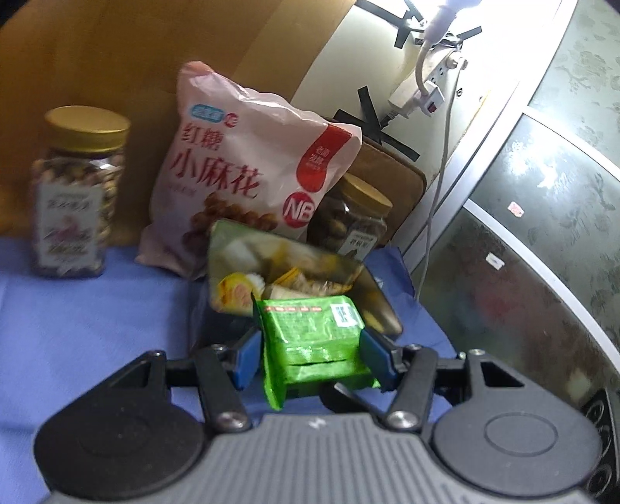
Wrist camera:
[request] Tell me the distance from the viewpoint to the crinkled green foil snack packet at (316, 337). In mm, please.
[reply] 148 millimeters
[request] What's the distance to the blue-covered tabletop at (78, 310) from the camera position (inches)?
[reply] 7.5 inches
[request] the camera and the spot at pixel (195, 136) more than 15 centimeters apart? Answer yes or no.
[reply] yes
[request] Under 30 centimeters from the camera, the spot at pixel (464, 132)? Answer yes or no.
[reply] no
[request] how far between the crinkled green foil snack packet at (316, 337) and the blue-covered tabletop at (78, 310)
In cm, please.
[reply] 21.8 centimeters
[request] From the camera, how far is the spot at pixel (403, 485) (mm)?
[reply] 40 millimeters
